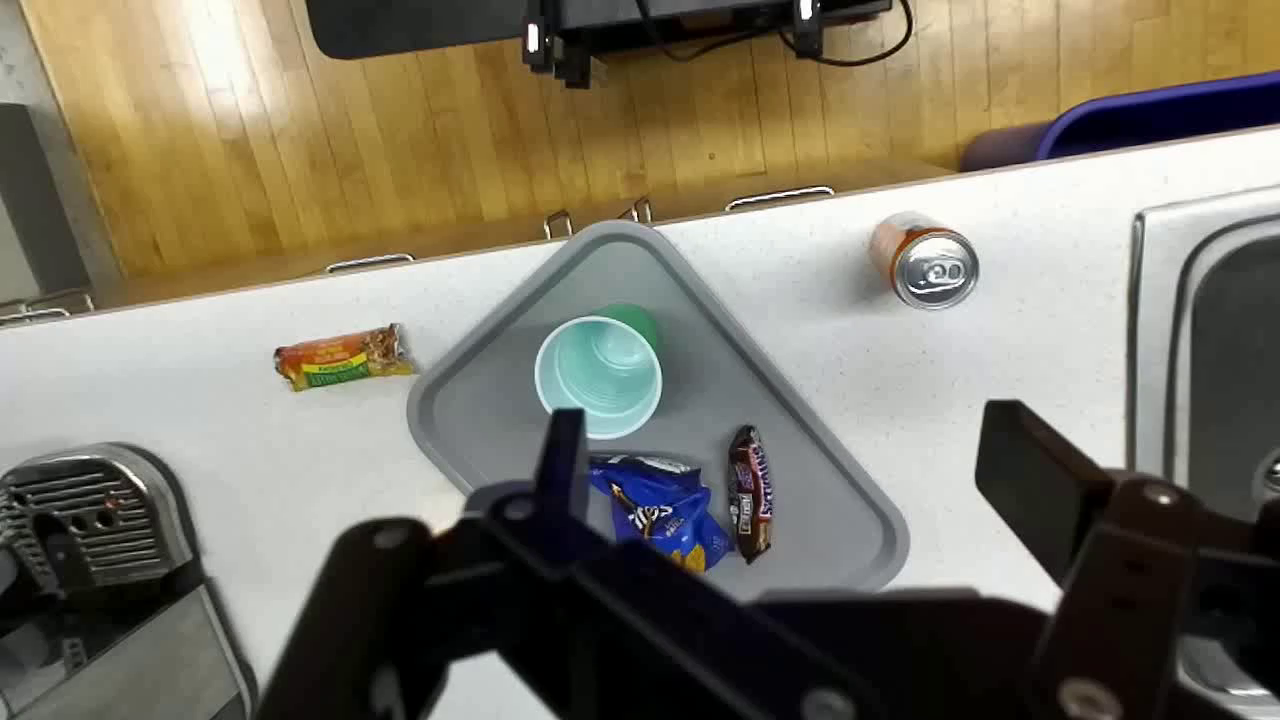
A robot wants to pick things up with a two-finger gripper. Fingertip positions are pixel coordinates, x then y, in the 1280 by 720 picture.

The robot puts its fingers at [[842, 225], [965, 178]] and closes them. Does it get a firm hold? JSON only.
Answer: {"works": false, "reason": "misses"}

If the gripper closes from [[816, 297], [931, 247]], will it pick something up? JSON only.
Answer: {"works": false, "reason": "finger_hits_object"}

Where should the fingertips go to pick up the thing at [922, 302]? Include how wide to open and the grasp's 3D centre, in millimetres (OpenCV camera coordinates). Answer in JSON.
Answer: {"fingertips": [[885, 304], [964, 218]], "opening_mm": 78, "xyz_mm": [195, -63, 513]}

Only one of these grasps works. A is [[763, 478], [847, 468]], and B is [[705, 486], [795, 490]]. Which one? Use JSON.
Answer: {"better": "B", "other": "finger_hits_object"}

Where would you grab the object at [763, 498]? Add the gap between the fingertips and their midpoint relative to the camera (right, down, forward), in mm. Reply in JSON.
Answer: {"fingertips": [[718, 486], [781, 487]], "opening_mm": 56, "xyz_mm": [92, 122, 656]}

